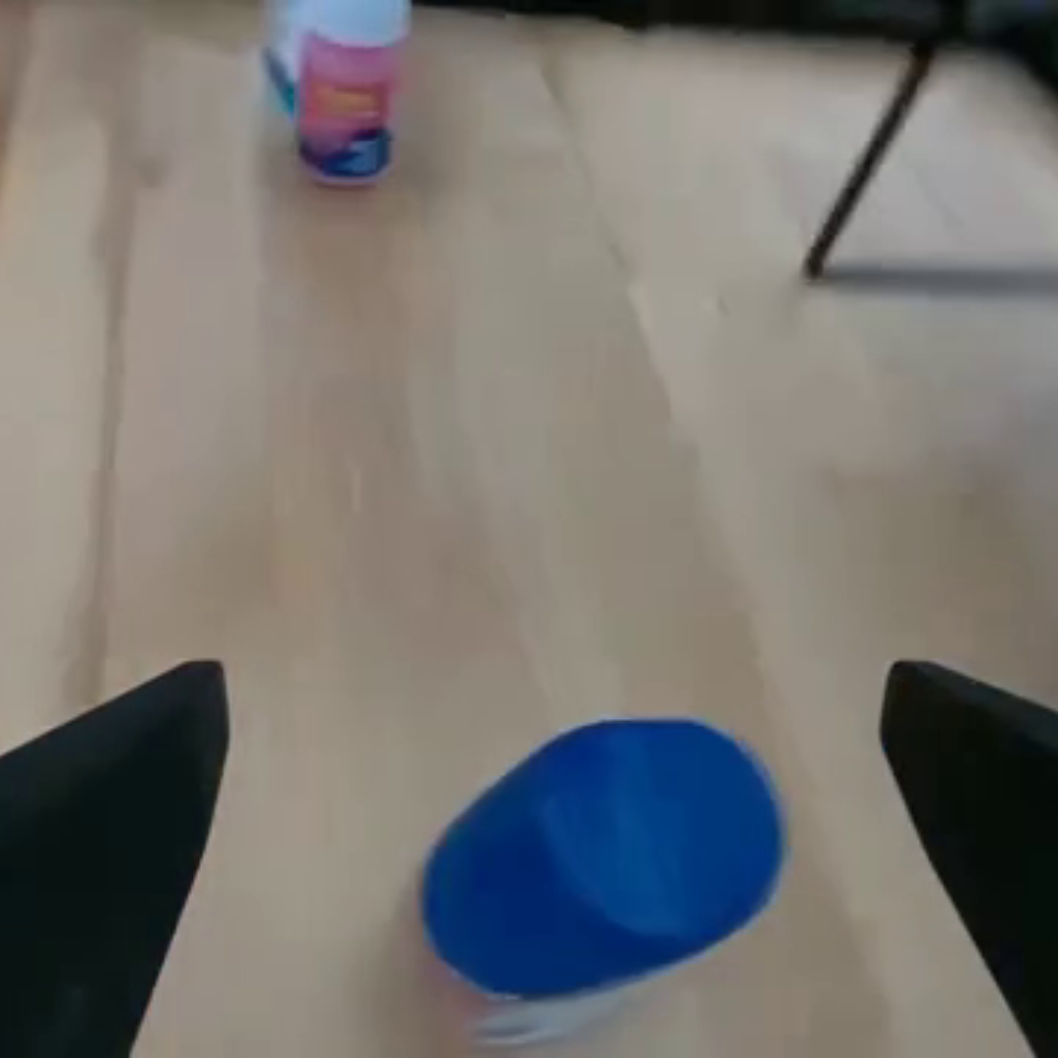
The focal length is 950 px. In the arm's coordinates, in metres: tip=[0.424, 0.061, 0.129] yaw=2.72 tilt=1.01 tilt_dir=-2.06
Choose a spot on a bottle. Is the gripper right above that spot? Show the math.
Bottle: pixel (606, 856)
Where the gripper would land: (452, 951)
Offset right in the image ≈ 0.017 m
Offset up in the image ≈ -0.001 m
Image right, in the arm's axes = (cos(yaw), sin(yaw)) = (cos(2.72), sin(2.72)) = (-0.912, 0.409)
Image up, in the arm's axes = (-sin(yaw), cos(yaw)) = (-0.409, -0.912)
Move = offset right × image right + offset up × image up = 0.017 × (-0.912, 0.409) + (-0.001) × (-0.409, -0.912) = (-0.015, 0.008) m
New position = tip + move = (0.424, 0.061) + (-0.015, 0.008) = (0.409, 0.069) m
Length of the move = √((-0.015)² + 0.008²) = 0.017 m
Lined up (within 0.02 m)? 0.017 < 0.02, so yes
